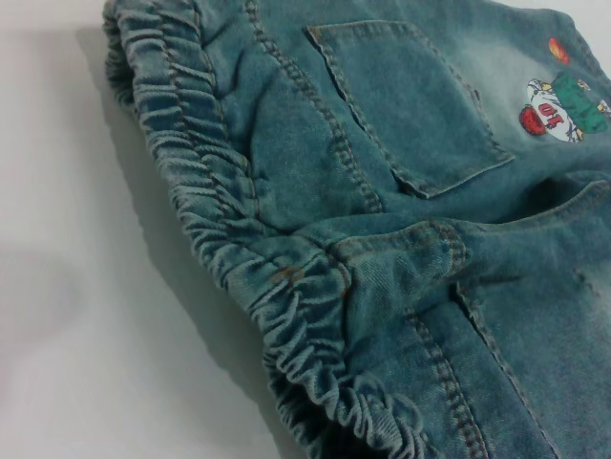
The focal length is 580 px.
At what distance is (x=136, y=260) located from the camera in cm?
21.2

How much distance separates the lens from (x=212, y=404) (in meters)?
0.20

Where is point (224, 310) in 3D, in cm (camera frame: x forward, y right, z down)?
(22.1, -2.8, 3.0)

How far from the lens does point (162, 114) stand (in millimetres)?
203

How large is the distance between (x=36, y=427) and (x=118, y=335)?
0.04 metres

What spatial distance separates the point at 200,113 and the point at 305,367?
0.325 ft

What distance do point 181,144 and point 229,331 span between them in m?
0.07

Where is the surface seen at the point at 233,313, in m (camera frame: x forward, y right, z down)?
(0.222, -0.025, 0.031)

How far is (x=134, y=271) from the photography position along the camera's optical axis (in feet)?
0.69

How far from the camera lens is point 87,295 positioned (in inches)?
7.76

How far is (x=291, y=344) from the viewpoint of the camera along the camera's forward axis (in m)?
0.17

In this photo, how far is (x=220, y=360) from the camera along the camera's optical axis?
0.21m

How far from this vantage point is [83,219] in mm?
209

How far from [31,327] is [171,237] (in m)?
0.06
